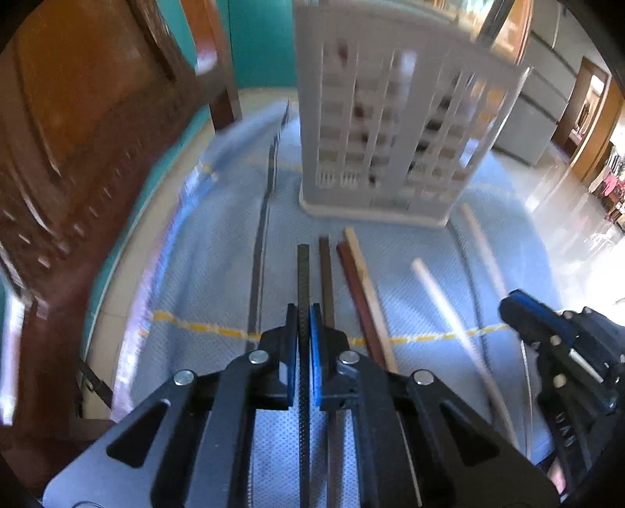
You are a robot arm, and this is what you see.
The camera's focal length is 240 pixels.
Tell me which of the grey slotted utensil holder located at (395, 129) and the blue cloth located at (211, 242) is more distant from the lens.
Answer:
blue cloth
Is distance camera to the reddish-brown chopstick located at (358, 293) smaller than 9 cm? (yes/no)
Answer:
no
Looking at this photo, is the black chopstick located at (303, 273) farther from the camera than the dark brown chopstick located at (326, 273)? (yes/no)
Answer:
no
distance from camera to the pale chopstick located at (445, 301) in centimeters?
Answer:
14.0
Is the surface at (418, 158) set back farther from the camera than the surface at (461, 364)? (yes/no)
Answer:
yes
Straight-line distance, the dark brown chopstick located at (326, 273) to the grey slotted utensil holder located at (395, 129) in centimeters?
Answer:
10.7
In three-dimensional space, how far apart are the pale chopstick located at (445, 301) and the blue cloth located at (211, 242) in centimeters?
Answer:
17.4
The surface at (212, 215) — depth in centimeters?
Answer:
18.6
